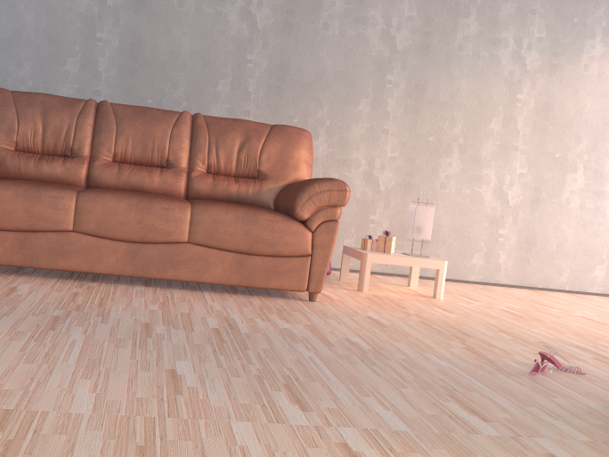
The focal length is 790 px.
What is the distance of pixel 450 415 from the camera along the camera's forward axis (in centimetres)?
221

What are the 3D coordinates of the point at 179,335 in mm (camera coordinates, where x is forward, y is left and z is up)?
(2877, 457, -391)

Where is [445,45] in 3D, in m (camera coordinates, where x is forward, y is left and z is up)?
(5.97, -1.06, 1.37)

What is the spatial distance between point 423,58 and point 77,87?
2526mm

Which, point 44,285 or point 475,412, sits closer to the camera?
point 475,412

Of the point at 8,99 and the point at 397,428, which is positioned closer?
the point at 397,428

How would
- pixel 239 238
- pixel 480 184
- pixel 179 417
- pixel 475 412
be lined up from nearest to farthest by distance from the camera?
1. pixel 179 417
2. pixel 475 412
3. pixel 239 238
4. pixel 480 184

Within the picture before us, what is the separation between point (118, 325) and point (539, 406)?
1511 mm

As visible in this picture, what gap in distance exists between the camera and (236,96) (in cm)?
569

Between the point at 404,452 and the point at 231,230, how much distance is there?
2.29 m

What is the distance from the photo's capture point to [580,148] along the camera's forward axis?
6244 millimetres

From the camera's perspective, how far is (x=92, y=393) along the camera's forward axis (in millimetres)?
2020

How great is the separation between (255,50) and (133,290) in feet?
8.23

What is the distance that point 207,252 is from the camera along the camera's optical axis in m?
3.99

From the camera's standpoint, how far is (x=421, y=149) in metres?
5.99

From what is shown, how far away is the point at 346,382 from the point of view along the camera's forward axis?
8.04 feet

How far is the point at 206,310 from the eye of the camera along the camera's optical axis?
3.49 m

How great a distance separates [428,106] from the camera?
5.98m

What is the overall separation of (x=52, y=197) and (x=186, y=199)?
939 millimetres

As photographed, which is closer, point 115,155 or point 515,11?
point 115,155

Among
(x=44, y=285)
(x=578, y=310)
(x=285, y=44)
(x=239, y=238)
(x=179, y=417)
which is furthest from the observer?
(x=285, y=44)

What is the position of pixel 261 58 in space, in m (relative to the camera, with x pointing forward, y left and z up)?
(5.71, 0.31, 1.22)

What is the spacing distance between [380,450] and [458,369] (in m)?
1.09
